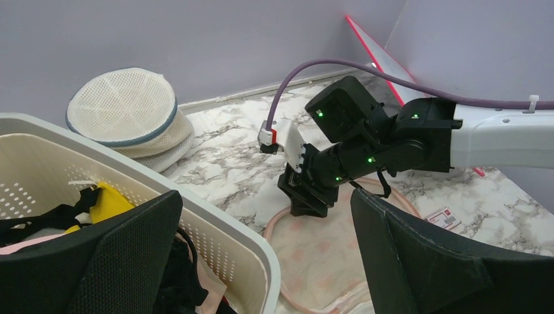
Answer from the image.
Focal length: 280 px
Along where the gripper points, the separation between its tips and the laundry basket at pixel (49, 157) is 14.2 centimetres.
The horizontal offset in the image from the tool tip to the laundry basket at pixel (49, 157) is 27.2 centimetres to the left.
